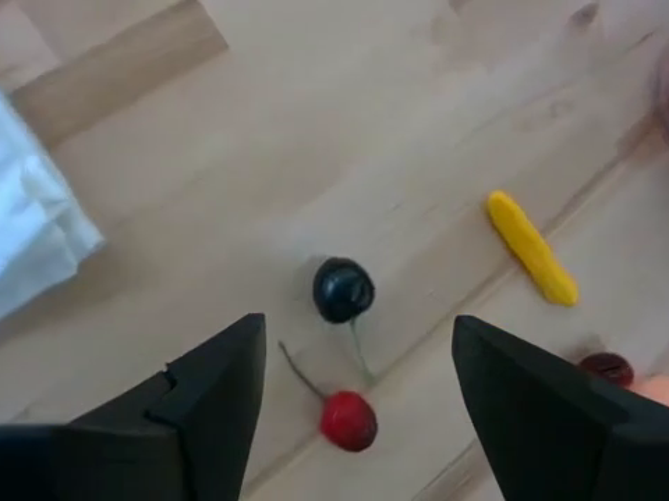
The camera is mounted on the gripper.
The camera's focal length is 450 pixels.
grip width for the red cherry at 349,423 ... 0.8 inches.
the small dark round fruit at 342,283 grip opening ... 0.9 inches.
